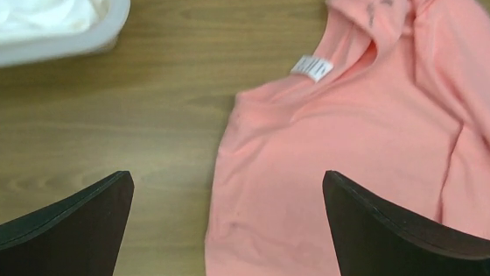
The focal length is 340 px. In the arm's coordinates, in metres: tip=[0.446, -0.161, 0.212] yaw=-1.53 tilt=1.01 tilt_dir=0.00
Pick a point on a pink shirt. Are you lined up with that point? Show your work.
Pink shirt: at (412, 115)
Where the gripper would land if lowered vertically: (221, 181)
Gap right in the image: about 0.198 m
Gap up in the image: about 0.069 m
Image right, in the arm's axes = (cos(yaw), sin(yaw)) = (cos(-1.53), sin(-1.53)) = (0.041, -0.999)
Image up, in the arm's axes = (-sin(yaw), cos(yaw)) = (0.999, 0.041)
Move = gap right * image right + gap up * image up = 0.198 * (0.041, -0.999) + 0.069 * (0.999, 0.041) = (0.077, -0.195) m
New position = tip + move = (0.446, -0.161) + (0.077, -0.195) = (0.523, -0.356) m
Length of the move = sqrt(0.077^2 + (-0.195)^2) = 0.210 m
Lined up (within 0.02 m)? 0.210 >= 0.02, so no
